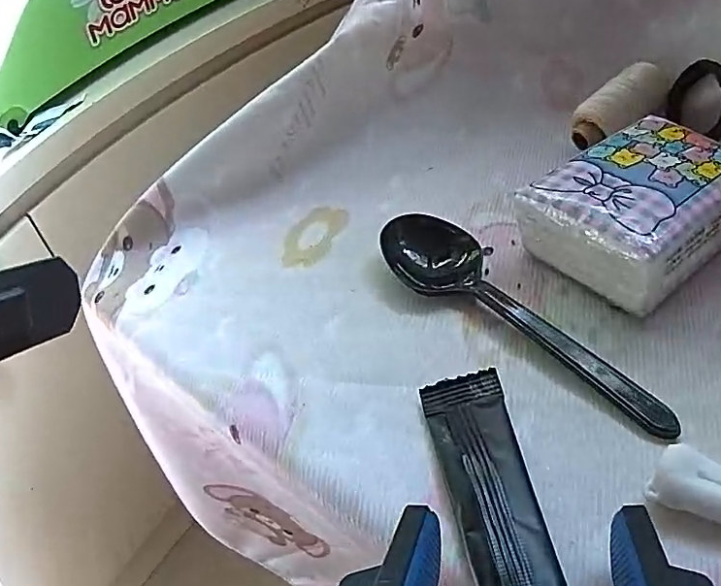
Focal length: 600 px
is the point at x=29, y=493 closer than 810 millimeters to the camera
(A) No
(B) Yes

(B) Yes

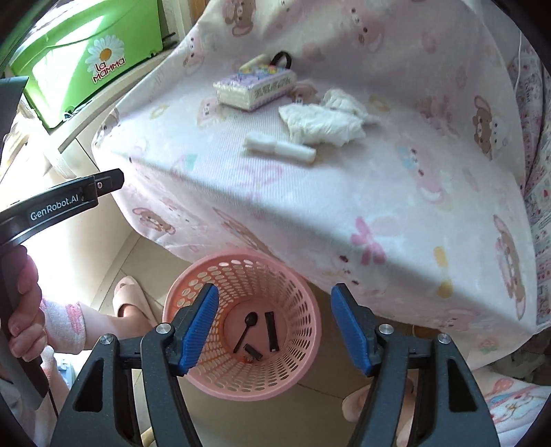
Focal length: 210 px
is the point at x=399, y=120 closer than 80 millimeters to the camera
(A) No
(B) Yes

(A) No

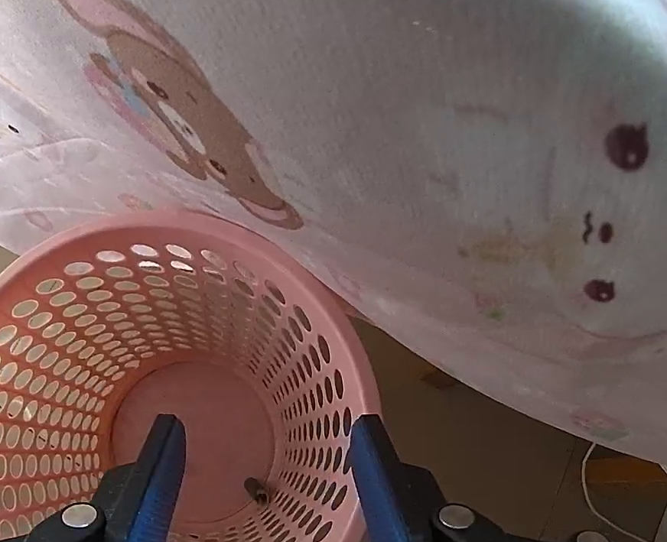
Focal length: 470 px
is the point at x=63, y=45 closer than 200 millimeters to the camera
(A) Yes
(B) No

(A) Yes

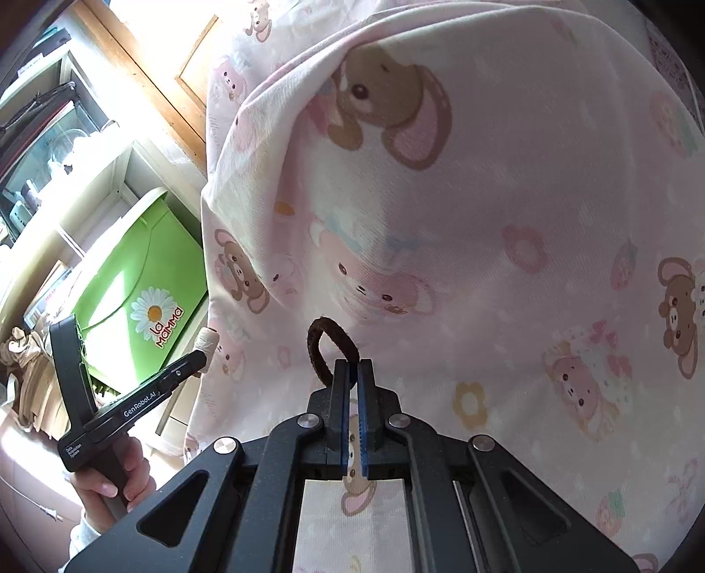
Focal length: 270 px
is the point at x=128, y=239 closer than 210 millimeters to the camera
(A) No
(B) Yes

(A) No

